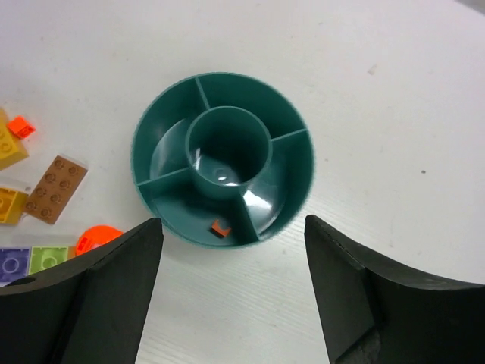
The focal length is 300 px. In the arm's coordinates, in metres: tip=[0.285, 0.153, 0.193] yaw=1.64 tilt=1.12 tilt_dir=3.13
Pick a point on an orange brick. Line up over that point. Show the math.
Orange brick: at (19, 125)
Where the gripper would land: (216, 240)
Gap right in the picture ≈ -0.199 m
Gap up in the picture ≈ 0.116 m
Picture right, in the arm's axes = (cos(yaw), sin(yaw)) = (cos(1.64), sin(1.64)) = (-0.069, 0.998)
Picture up, in the arm's axes = (-sin(yaw), cos(yaw)) = (-0.998, -0.069)
Move = gap right * picture right + gap up * picture up = -0.199 * (-0.069, 0.998) + 0.116 * (-0.998, -0.069) = (-0.102, -0.207) m
Goal = tip + move = (0.285, 0.153) + (-0.102, -0.207) = (0.183, -0.054) m
Distance to move = sqrt((-0.102)^2 + (-0.207)^2) = 0.231 m
Lined up to begin with (within 0.02 m)? 0.231 >= 0.02, so no
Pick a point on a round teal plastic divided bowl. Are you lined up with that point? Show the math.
Round teal plastic divided bowl: at (223, 153)
Where the gripper would land: (216, 240)
Gap right in the picture ≈ 0.006 m
Gap up in the picture ≈ 0.089 m
Picture right, in the arm's axes = (cos(yaw), sin(yaw)) = (cos(1.64), sin(1.64)) = (-0.069, 0.998)
Picture up, in the arm's axes = (-sin(yaw), cos(yaw)) = (-0.998, -0.069)
Move = gap right * picture right + gap up * picture up = 0.006 * (-0.069, 0.998) + 0.089 * (-0.998, -0.069) = (-0.089, 0.000) m
Goal = tip + move = (0.285, 0.153) + (-0.089, 0.000) = (0.196, 0.153) m
Distance to move = sqrt((-0.089)^2 + 0.000^2) = 0.089 m
Lined up (within 0.02 m)? 0.089 >= 0.02, so no
